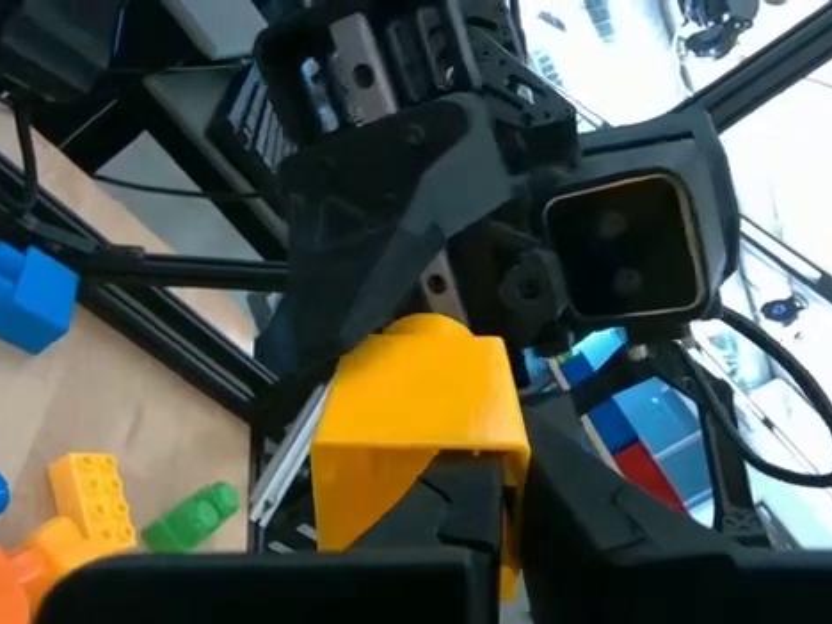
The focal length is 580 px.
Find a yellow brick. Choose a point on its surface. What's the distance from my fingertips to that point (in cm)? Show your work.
Where the fingertips would meet: at (497, 426), depth: about 11.0 cm
Yellow brick: at (86, 472), depth: about 35.0 cm
Forward = object depth - fingertip depth = 35.0 - 11.0 = 24.0 cm
Right of the fingertips: about -22.9 cm
Down from the fingertips: about 7.0 cm
Straight-line distance = sqrt(forward^2 + right^2 + down^2) = sqrt(24.0^2 + (-22.9)^2 + 7.0^2) = 33.9 cm
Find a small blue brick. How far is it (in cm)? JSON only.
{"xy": [18, 287], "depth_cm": 37.0}
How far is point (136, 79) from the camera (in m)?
0.68
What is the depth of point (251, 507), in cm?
49.9
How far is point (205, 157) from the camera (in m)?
0.72
